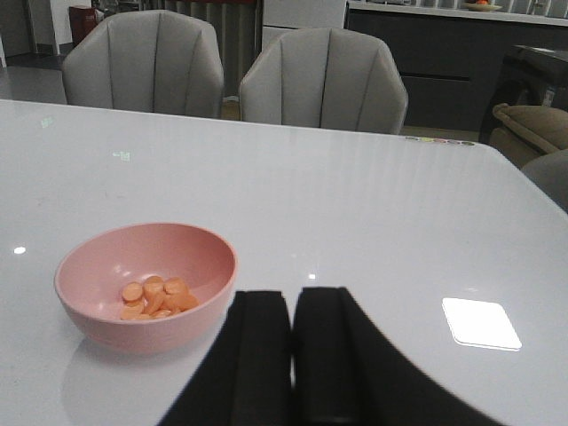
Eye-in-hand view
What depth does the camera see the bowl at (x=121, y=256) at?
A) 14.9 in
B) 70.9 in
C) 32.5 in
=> A) 14.9 in
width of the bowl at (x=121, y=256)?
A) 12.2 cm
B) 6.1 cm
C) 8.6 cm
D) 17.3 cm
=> A) 12.2 cm
